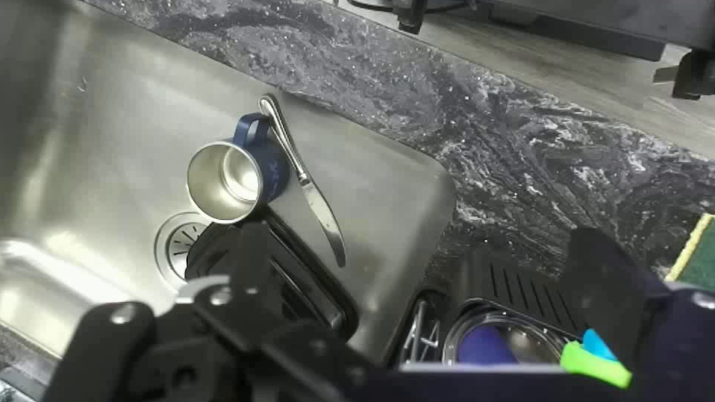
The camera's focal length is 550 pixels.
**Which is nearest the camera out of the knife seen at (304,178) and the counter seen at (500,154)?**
counter

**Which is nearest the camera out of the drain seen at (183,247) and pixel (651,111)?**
drain seen at (183,247)

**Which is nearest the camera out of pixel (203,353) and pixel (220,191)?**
pixel (203,353)

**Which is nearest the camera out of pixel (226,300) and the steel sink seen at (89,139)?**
pixel (226,300)

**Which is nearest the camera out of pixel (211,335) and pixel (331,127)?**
pixel (211,335)

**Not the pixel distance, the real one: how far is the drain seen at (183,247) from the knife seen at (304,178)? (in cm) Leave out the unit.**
19.8

